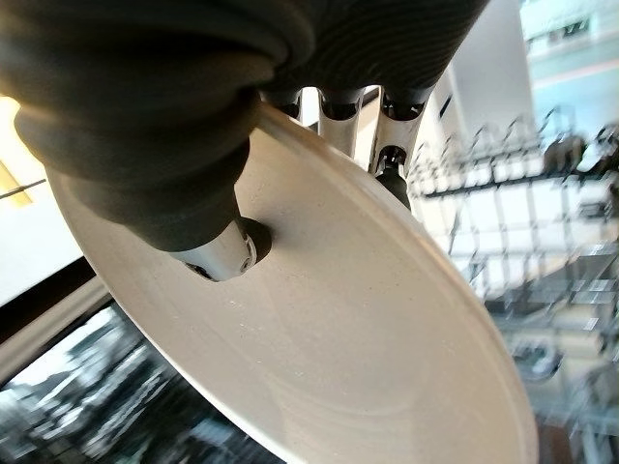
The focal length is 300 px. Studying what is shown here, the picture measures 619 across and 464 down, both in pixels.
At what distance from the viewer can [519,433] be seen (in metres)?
0.100

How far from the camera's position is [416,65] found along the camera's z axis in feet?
0.225

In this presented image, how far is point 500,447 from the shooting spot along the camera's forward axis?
11.0cm

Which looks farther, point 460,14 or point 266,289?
point 266,289

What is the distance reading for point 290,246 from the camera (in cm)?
12.2

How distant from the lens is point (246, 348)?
193 mm

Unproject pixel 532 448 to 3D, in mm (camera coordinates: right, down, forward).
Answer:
(79, 66, 100)

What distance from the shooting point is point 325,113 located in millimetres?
114

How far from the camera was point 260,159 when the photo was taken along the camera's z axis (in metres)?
0.097

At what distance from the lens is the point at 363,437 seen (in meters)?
0.167

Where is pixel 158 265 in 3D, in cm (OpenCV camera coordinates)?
(-8.0, 1.1, 18.2)

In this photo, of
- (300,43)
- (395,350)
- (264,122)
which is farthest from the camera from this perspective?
(395,350)

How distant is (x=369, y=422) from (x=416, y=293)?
10.5 cm

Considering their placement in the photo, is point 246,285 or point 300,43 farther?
point 246,285

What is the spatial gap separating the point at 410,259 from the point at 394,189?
0.159 feet

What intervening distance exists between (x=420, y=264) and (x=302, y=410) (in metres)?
0.152

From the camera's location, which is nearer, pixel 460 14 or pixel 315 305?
pixel 460 14

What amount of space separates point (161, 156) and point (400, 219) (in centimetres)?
5.2

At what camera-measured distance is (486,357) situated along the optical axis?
86mm

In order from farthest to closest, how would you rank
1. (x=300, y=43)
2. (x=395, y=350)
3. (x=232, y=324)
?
(x=232, y=324)
(x=395, y=350)
(x=300, y=43)

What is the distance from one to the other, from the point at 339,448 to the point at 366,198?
0.169m

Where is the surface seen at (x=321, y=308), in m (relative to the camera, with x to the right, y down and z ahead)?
(0.013, 0.028, 0.138)

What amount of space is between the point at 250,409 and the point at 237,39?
0.210m
